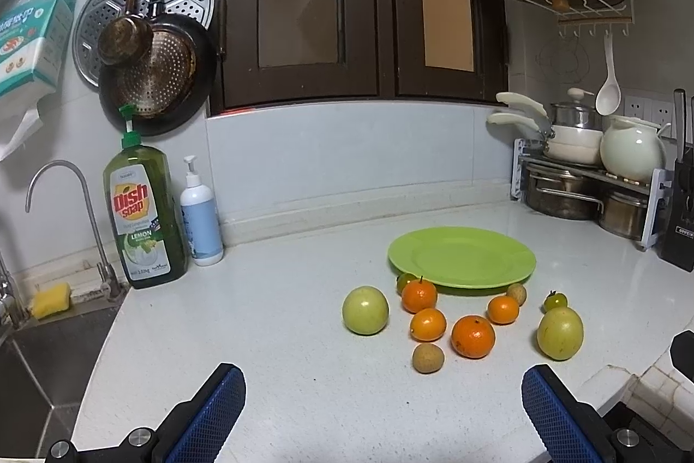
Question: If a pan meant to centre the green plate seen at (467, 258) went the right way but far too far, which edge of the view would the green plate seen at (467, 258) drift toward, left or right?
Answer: Left.

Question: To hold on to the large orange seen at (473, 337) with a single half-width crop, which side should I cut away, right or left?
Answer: Left.

